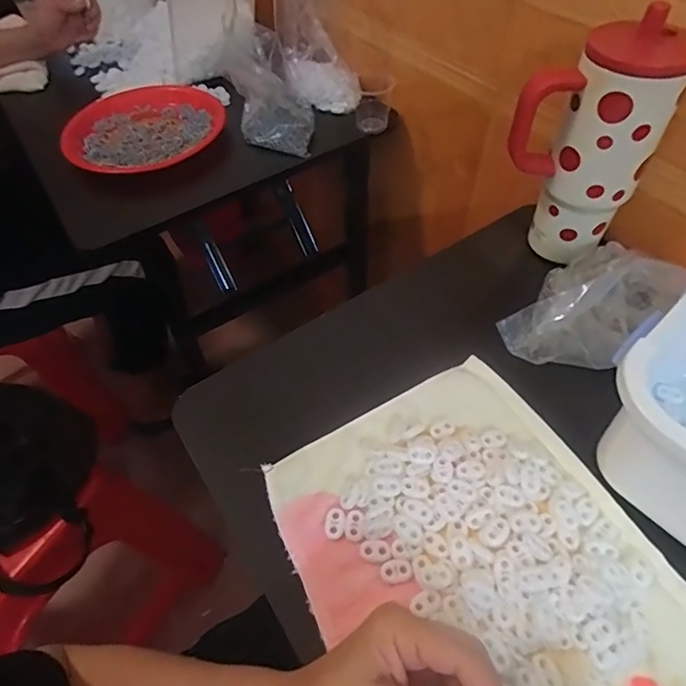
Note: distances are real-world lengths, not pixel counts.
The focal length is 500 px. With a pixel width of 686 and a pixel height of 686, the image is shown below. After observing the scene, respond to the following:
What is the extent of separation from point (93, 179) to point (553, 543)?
27.91 inches

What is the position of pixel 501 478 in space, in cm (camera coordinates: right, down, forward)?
(12.1, 10.4, 39.6)

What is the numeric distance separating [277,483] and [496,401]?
20.4 cm

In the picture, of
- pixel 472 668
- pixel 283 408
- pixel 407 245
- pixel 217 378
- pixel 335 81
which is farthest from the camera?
pixel 407 245

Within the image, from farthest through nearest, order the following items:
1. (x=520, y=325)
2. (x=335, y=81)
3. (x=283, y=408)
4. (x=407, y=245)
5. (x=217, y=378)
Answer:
1. (x=407, y=245)
2. (x=335, y=81)
3. (x=283, y=408)
4. (x=217, y=378)
5. (x=520, y=325)

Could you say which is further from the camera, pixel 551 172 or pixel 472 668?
pixel 551 172

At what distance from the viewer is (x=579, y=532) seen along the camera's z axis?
37.9cm

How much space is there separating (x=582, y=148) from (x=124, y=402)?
1.21 meters

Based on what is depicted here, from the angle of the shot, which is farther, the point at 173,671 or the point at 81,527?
the point at 81,527

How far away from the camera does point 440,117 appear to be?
710mm

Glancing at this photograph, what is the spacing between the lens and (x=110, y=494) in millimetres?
1041

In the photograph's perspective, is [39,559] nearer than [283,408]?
No

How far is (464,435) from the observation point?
0.43 m

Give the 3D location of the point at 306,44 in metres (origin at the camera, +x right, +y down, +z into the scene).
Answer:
(-0.058, -0.469, 0.773)

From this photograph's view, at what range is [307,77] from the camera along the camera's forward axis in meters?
0.85

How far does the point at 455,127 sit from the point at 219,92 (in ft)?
1.37

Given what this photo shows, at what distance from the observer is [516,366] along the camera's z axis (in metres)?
0.61

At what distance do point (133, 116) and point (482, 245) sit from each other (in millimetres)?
621

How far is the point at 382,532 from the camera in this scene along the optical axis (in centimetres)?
37.8

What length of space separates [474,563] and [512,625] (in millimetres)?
41

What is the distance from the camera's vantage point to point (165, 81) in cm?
87.5

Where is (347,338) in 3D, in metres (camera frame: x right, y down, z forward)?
(0.005, -0.005, 0.546)

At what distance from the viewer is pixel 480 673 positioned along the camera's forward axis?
28.5 cm
